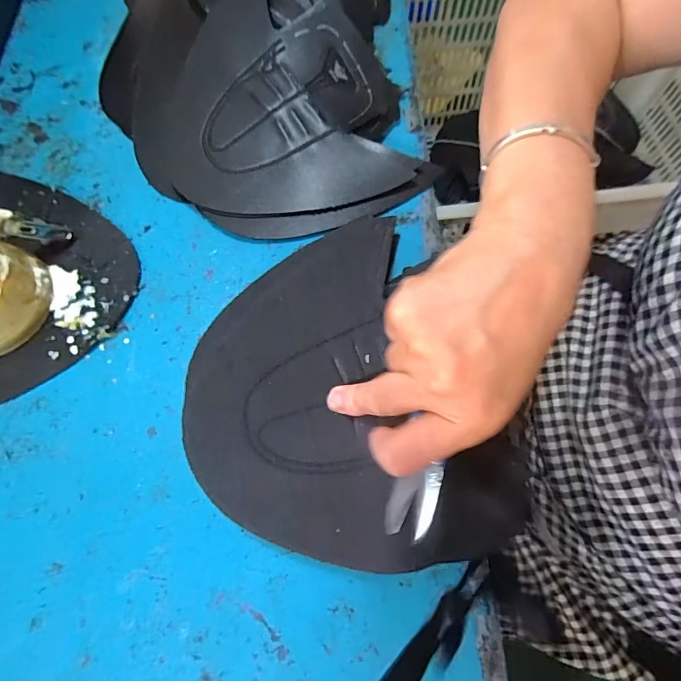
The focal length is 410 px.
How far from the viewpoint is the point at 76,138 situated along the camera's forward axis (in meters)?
0.357

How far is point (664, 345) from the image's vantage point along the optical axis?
19.1 centimetres

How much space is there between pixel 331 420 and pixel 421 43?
28.34 inches

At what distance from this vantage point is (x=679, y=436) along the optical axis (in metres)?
0.184

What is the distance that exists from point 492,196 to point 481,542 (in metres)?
0.181

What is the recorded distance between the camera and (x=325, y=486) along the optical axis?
0.233 metres

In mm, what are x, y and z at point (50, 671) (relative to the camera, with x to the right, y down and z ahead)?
(-154, 175, 245)

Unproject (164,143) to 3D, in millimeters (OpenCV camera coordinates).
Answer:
(-145, -166, 343)

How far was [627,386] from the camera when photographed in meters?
0.249

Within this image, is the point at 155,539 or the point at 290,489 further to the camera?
the point at 155,539

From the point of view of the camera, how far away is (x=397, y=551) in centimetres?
21.5

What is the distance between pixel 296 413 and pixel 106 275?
0.185 metres

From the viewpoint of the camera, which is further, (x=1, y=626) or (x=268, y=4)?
(x=268, y=4)

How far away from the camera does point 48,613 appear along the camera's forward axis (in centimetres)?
25.4

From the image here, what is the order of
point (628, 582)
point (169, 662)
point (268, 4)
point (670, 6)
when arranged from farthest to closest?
point (268, 4)
point (628, 582)
point (169, 662)
point (670, 6)

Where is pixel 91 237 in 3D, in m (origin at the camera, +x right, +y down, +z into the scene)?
(-0.189, -0.081, 0.325)

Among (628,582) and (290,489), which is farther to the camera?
(628,582)

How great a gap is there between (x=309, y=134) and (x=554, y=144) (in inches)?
7.68

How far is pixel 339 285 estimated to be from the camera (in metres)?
0.266

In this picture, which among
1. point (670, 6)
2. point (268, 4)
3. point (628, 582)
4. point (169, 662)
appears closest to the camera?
point (670, 6)

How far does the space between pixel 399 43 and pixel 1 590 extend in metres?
0.519

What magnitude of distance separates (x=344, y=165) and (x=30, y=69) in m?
0.319

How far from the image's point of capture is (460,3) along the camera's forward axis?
1.996 feet
